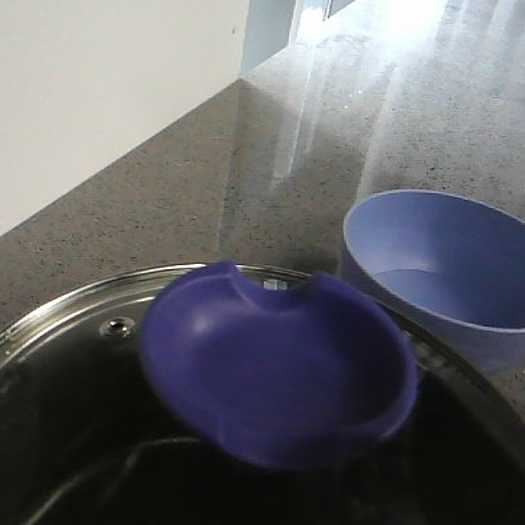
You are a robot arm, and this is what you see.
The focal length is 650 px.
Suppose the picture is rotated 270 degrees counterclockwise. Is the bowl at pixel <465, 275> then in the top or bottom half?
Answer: Bottom.
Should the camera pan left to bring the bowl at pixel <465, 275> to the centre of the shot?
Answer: No.
